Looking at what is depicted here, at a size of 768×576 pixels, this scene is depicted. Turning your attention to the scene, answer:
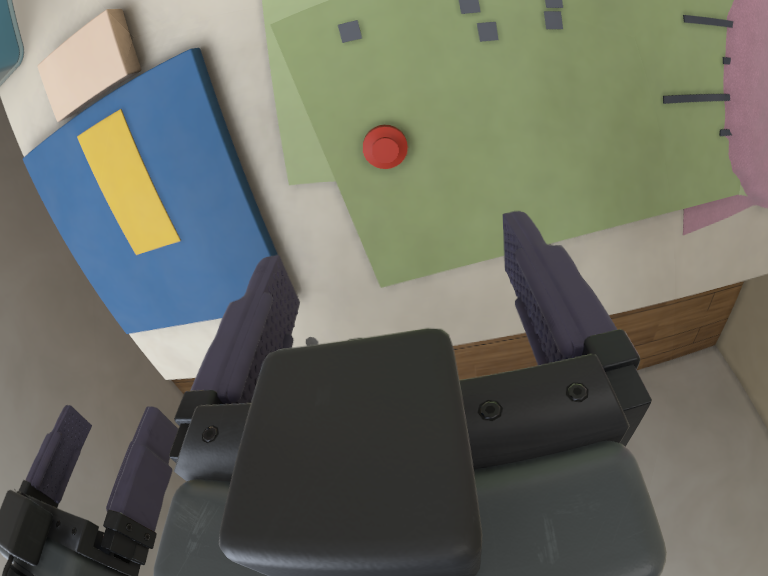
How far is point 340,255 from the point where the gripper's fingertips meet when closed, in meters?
0.23

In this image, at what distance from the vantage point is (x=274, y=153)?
310 millimetres

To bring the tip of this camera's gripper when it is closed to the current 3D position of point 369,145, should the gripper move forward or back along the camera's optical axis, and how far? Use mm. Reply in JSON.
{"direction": "forward", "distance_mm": 134}

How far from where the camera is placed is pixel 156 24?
0.735 feet

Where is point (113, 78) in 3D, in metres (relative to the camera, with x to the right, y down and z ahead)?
(-0.239, -0.185, 0.228)

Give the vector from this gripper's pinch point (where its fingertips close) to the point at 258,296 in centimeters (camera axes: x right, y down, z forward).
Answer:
(-5.1, 1.5, -2.5)

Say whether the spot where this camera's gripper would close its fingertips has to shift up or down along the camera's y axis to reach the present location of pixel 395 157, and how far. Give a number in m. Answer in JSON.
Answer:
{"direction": "up", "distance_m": 0.096}

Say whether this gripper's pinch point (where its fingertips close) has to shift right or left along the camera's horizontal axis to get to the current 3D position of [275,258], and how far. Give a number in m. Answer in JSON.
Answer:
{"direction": "left", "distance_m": 0.051}

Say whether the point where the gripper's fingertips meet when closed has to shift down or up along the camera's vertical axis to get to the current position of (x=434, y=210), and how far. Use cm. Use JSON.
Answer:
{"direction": "up", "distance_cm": 6.1}

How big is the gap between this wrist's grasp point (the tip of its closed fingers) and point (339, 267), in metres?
0.24

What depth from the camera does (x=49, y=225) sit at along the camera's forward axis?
1.07 m

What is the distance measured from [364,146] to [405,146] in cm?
3.4

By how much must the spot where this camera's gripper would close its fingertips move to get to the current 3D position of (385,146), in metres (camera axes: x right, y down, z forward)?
(-0.003, -0.103, 0.129)

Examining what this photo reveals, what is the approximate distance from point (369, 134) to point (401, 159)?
35 millimetres

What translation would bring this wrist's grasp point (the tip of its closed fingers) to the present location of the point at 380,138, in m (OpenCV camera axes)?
(-0.007, -0.110, 0.127)

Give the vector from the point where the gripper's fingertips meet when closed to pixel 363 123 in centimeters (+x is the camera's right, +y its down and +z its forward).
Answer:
(-2.1, -12.6, 13.2)

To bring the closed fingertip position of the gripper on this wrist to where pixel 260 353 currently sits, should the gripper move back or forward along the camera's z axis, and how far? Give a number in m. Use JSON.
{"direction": "back", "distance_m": 0.034}

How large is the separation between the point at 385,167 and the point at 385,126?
1.42 inches

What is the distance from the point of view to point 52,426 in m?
0.94

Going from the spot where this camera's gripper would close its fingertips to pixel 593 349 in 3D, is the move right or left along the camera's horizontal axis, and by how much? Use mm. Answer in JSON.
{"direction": "right", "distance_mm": 47}
